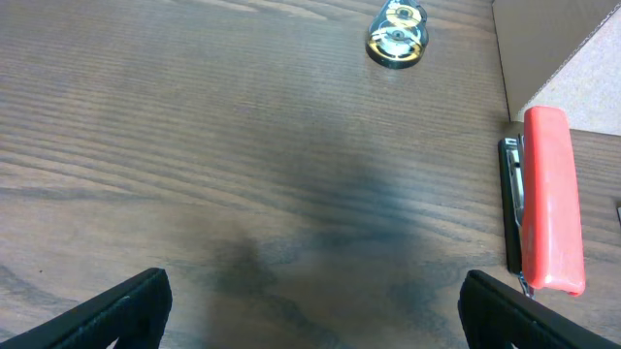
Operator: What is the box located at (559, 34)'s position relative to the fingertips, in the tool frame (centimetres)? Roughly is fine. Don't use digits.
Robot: fourteen centimetres right, then seven centimetres up, then thirteen centimetres forward
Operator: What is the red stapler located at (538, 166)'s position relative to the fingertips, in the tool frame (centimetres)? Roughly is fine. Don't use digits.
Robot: twelve centimetres right, then zero centimetres up, then eight centimetres forward
